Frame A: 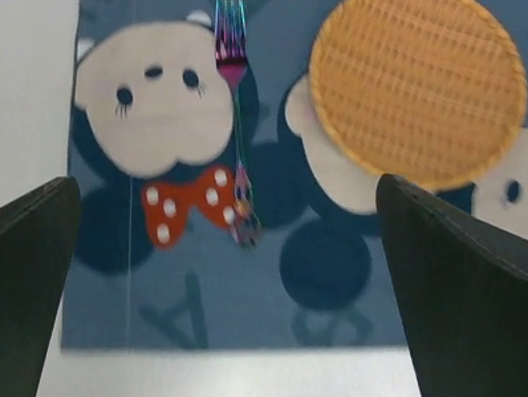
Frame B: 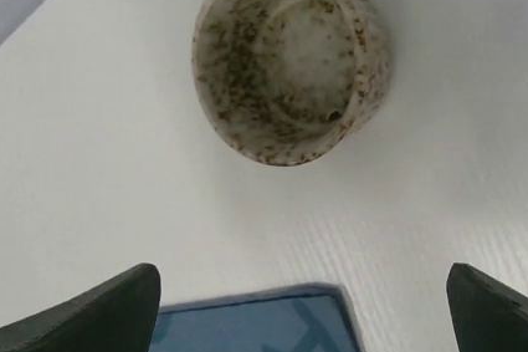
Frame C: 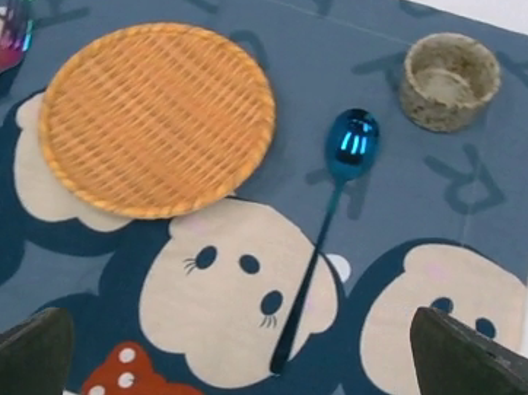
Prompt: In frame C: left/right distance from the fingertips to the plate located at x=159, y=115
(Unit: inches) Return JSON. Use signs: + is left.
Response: {"left_in": 2.7}

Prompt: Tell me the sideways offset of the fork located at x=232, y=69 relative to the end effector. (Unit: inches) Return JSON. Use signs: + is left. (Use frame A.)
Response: {"left_in": -0.2}

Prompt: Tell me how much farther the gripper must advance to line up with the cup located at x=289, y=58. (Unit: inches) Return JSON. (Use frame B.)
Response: {"result_in": 3.7}

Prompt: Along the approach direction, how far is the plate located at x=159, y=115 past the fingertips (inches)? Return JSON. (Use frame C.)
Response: {"result_in": 11.3}

